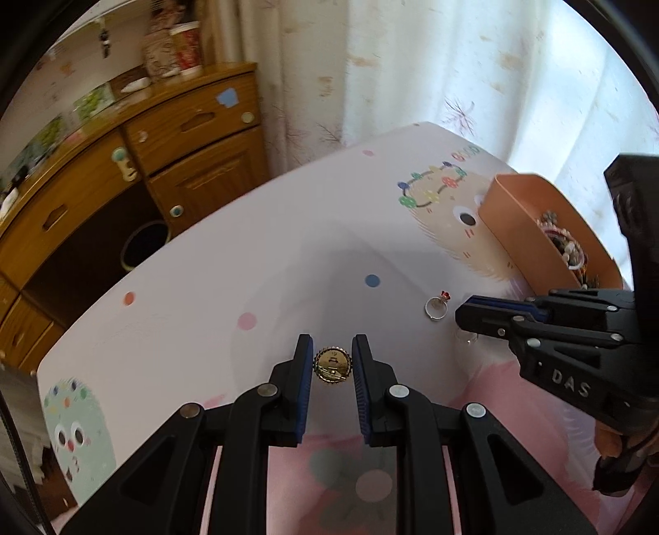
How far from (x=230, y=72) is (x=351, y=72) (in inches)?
12.42

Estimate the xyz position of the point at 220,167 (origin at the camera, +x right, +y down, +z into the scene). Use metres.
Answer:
(-0.285, -0.297, 0.585)

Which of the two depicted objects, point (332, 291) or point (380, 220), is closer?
point (332, 291)

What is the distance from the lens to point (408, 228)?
20.8 centimetres

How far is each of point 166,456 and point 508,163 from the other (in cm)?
48.5

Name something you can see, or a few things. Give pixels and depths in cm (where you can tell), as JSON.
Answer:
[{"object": "pale printed curtain", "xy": [412, 66]}, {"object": "counter", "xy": [230, 264], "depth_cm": 18.5}]

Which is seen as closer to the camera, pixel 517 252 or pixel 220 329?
pixel 220 329

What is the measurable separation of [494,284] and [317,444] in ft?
0.587

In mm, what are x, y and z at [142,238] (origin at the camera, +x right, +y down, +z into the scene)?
(-713, -157, 773)

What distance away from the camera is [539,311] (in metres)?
0.115

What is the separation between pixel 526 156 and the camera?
26.9 cm

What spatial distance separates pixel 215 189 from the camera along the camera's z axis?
0.620m

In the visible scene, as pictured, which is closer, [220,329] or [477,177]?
[220,329]

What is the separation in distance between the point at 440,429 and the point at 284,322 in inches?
4.63

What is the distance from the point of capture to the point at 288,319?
0.532ft

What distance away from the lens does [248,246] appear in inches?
7.64

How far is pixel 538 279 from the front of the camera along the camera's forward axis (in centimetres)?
16.7

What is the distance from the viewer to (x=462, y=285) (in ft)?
0.584
